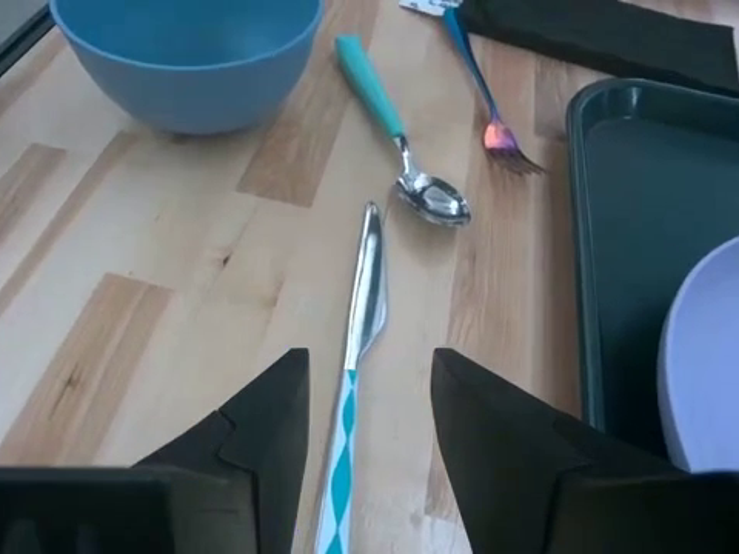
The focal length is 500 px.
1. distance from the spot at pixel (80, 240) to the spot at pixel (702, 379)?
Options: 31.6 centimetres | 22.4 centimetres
31.6 centimetres
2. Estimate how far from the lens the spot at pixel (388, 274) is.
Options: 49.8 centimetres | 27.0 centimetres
27.0 centimetres
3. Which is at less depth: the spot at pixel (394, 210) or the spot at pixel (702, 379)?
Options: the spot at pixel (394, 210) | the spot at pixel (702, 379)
the spot at pixel (702, 379)
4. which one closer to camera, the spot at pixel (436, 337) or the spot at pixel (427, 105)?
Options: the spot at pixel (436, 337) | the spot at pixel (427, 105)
the spot at pixel (436, 337)
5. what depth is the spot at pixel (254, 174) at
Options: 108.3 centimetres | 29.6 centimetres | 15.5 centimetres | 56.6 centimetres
29.6 centimetres
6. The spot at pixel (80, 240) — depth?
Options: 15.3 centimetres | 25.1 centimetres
25.1 centimetres
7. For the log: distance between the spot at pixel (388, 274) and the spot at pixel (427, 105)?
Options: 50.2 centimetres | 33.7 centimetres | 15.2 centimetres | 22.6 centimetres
15.2 centimetres
